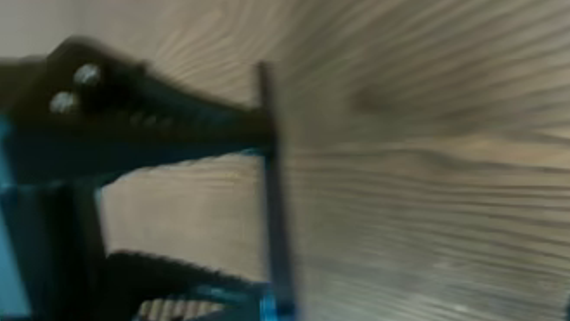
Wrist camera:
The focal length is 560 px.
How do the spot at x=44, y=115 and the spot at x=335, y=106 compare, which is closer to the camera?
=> The spot at x=44, y=115 is closer.
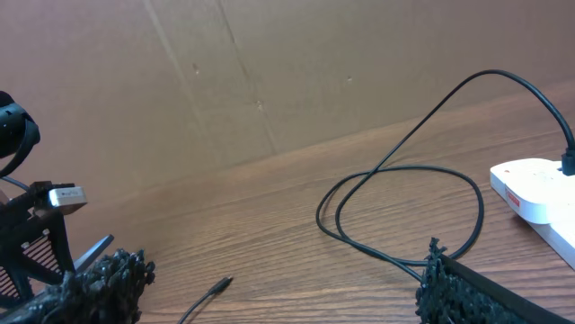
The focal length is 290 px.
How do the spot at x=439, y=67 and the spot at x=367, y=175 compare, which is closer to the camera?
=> The spot at x=367, y=175 is closer.
